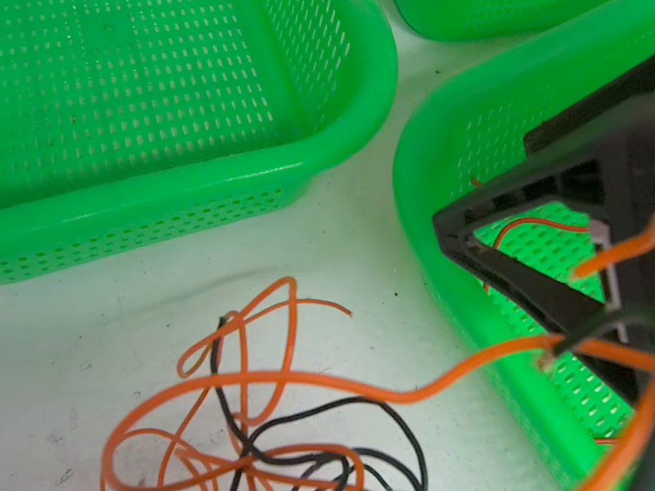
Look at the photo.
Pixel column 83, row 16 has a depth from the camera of 34.0 cm.
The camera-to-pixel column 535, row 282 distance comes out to 13.4 cm.
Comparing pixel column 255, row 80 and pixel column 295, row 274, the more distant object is pixel column 255, row 80.
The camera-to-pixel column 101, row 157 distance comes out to 29.9 cm.
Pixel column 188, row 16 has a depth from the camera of 34.9 cm.
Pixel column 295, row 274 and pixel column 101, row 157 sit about 13.1 cm from each other.
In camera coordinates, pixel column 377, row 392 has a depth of 25.4 cm.
